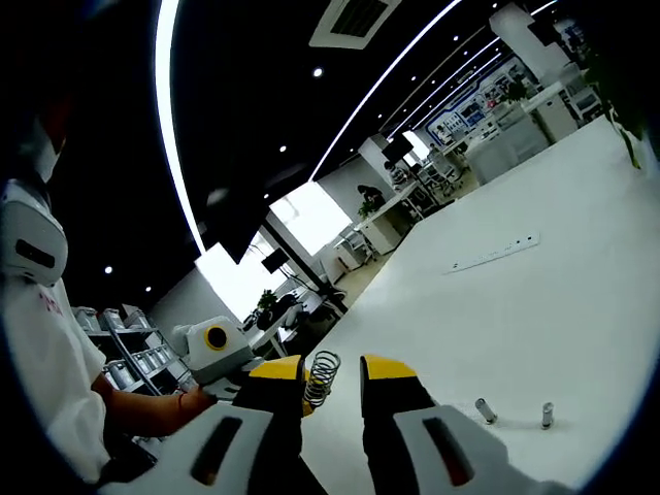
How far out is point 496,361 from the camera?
21.8 cm

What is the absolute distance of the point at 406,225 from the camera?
4.279 m

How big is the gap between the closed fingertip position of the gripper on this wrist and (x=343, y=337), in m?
0.602

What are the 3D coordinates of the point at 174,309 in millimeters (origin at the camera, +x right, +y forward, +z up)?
(-3406, 3644, -1163)

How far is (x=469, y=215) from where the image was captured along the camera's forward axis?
712mm

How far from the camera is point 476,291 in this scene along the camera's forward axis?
38.1 centimetres

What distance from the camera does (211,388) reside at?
16.4 centimetres

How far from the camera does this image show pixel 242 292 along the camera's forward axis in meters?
4.326

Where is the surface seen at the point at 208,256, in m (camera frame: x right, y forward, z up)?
(-2.754, 4.234, -0.014)

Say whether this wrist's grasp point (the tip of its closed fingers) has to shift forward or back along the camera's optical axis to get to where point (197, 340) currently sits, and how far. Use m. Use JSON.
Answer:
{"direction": "forward", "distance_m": 0.057}

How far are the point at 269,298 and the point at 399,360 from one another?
2.925 m

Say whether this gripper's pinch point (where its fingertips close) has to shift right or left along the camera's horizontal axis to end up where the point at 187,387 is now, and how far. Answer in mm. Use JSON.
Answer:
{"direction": "left", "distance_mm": 1823}

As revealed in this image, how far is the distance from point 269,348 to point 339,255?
3.363 metres

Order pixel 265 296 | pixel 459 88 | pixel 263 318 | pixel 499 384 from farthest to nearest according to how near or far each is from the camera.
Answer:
pixel 459 88 > pixel 265 296 > pixel 263 318 > pixel 499 384

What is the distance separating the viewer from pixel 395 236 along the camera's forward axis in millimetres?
4083

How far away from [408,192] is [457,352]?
3709 mm

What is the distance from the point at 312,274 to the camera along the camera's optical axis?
1081 mm

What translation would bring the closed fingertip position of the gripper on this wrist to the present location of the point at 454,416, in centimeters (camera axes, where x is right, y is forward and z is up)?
(3.4, -7.9, 1.1)

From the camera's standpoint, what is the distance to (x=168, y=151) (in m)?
1.328

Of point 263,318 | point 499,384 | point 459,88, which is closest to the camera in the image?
point 499,384

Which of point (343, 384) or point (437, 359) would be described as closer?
point (437, 359)

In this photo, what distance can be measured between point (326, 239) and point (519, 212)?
200.21 inches

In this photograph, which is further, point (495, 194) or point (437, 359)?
point (495, 194)

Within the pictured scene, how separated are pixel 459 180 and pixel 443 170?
58.4 cm

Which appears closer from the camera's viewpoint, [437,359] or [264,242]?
[437,359]

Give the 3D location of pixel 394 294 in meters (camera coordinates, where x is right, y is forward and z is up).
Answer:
(0.200, 0.694, -0.129)

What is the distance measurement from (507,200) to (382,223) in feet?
11.726
